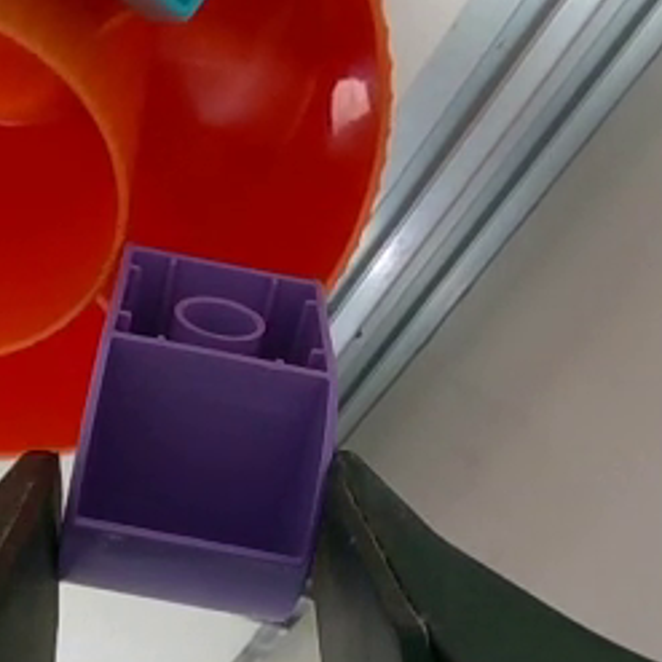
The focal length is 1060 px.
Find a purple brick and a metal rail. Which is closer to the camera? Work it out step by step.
Purple brick: pixel (202, 446), depth ≈ 14.2 cm
Metal rail: pixel (620, 14), depth ≈ 28.6 cm
Compare the depths: 14.2 < 28.6
Closer: purple brick
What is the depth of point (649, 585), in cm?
22.9
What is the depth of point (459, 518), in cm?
30.8
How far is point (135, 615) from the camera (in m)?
0.38
